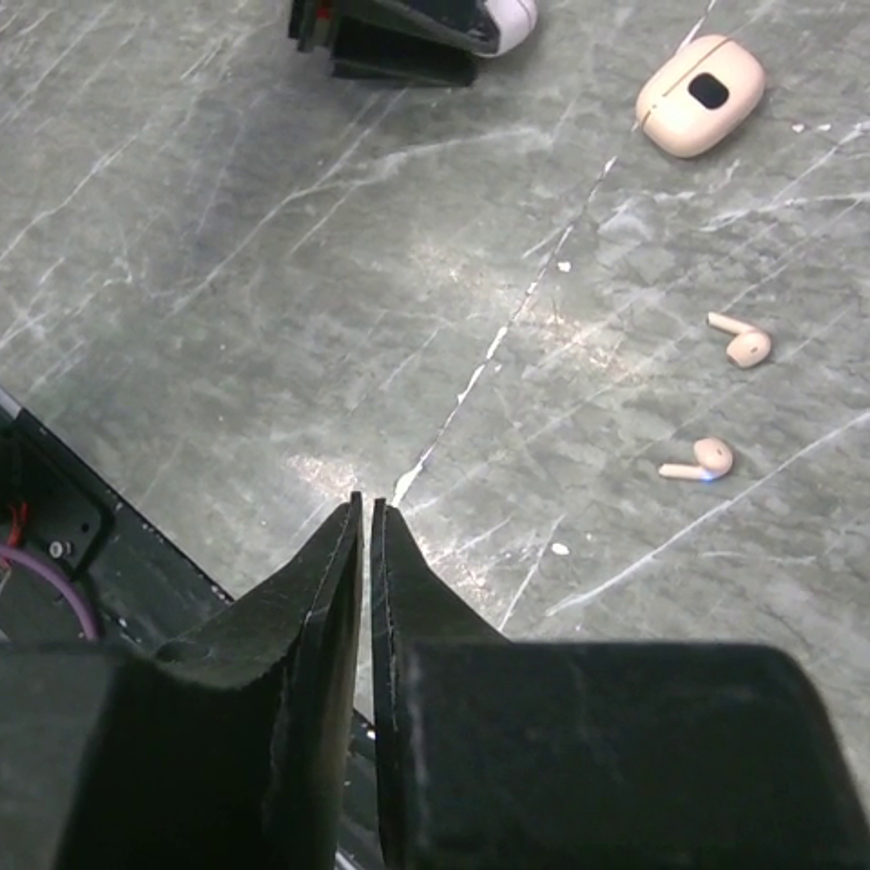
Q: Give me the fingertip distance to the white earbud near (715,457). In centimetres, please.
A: About 22.3 centimetres straight-line.
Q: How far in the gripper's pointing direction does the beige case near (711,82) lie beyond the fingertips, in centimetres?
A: That'd be 24.9 centimetres.
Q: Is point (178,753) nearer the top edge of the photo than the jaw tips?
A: No.
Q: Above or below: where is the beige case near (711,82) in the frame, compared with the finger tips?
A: In the frame, the beige case near (711,82) is above the finger tips.
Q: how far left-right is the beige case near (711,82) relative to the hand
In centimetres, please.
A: 14.9 centimetres right, approximately.
